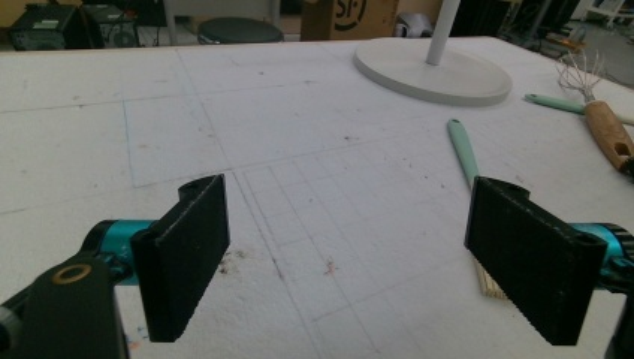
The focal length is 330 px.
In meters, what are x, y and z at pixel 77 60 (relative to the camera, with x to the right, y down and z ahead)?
(-0.263, -0.130, 0.352)

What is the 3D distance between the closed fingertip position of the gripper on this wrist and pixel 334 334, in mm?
76

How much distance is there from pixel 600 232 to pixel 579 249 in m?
0.021

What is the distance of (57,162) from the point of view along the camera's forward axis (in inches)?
8.80

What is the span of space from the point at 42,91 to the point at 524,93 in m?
0.543

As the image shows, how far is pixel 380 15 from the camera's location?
6.228 feet

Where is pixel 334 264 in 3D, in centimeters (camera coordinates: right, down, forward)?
(0.9, 4.8, 18.3)

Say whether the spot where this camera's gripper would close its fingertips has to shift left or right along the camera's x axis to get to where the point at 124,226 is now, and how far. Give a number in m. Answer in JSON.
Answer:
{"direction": "left", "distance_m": 0.057}

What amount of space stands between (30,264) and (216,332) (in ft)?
0.341

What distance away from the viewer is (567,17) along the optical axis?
10.545ft

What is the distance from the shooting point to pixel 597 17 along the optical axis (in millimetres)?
3657

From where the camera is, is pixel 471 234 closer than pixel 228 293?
Yes

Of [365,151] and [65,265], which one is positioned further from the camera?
[365,151]

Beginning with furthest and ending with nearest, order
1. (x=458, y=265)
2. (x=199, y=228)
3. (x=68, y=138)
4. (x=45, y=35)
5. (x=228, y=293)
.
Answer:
(x=45, y=35)
(x=68, y=138)
(x=458, y=265)
(x=228, y=293)
(x=199, y=228)

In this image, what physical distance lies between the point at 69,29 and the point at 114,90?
4.416ft

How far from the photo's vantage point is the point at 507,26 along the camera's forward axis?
3.284 meters

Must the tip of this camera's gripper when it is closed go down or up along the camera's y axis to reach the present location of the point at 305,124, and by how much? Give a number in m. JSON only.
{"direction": "up", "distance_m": 0.057}

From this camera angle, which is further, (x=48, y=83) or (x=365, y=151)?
(x=48, y=83)

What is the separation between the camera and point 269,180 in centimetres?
23.4

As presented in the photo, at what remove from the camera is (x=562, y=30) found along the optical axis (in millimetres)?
3295

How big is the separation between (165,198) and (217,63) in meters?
0.236

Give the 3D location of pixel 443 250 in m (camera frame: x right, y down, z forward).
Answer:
(0.078, 0.044, 0.200)

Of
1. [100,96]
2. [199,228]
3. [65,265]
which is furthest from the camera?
[100,96]

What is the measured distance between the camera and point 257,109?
0.312 metres

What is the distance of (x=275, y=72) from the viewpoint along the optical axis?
0.387m

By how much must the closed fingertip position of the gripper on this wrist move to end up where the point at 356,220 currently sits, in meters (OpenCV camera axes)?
(0.016, 0.019, 0.098)

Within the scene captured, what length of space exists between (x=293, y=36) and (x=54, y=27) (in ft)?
4.747
